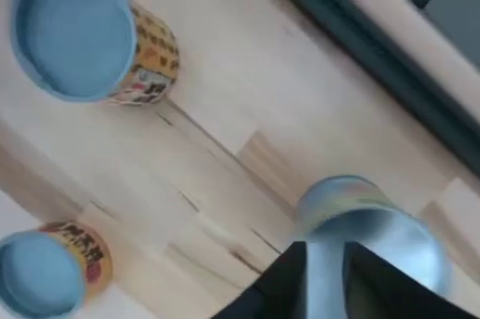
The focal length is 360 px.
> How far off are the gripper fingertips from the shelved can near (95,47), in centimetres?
15.9 cm
